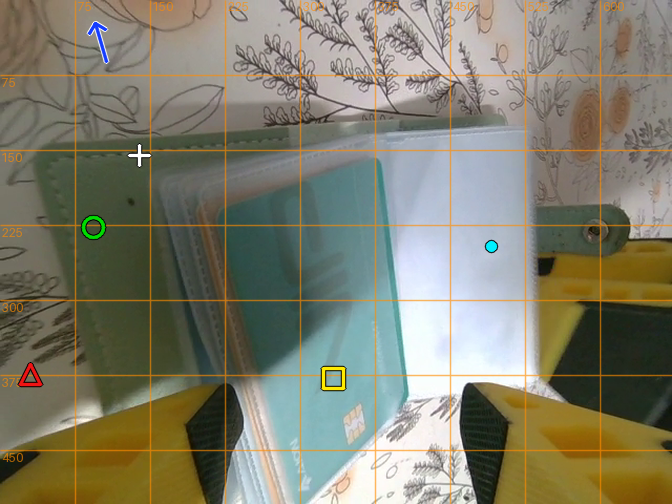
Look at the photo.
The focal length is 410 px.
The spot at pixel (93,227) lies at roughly 9 centimeters from the camera.
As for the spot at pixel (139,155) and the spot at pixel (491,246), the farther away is the spot at pixel (491,246).
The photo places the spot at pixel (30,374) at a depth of 9 centimeters.
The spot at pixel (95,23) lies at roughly 8 centimeters from the camera.
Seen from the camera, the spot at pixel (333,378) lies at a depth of 12 centimeters.
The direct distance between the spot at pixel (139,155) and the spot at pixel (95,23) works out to 3 centimeters.
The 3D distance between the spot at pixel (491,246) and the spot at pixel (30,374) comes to 14 centimeters.
